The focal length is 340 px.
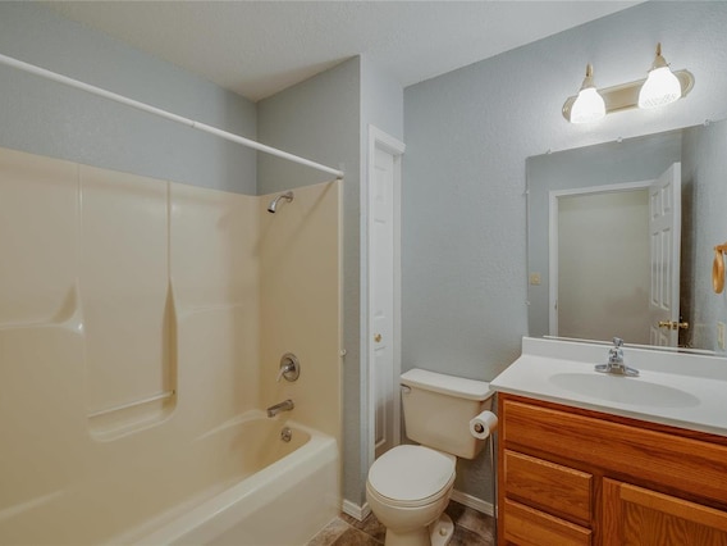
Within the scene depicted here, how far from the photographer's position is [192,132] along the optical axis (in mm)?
2035

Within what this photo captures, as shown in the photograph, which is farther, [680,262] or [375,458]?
[375,458]

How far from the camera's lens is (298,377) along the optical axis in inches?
81.0

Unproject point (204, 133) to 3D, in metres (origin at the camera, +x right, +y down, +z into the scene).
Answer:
(-0.95, -0.83, 2.09)

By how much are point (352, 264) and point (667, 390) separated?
4.70 feet

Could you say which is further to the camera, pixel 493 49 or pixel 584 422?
pixel 493 49

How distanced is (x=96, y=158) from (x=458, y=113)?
188 cm

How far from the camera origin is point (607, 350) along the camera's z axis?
4.86 feet

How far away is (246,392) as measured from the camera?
7.39ft

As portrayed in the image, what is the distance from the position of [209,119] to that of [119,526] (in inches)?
85.9

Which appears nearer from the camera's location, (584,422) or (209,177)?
(584,422)

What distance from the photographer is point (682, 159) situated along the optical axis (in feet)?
4.41

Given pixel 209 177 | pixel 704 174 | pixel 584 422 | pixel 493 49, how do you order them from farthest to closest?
1. pixel 209 177
2. pixel 493 49
3. pixel 704 174
4. pixel 584 422

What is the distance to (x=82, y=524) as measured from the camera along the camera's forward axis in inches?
60.6

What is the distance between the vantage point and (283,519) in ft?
5.04

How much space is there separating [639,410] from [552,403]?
0.24 metres

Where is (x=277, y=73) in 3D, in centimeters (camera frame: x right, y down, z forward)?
(-50, -116, 201)

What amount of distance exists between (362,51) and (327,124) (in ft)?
1.34

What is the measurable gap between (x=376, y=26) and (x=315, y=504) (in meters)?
2.33

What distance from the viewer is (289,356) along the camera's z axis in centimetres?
211

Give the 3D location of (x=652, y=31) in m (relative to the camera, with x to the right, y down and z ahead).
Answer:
(1.23, -1.03, 1.39)

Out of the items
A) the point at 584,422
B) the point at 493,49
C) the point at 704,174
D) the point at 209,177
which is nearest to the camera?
the point at 584,422

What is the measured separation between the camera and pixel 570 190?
63.3 inches
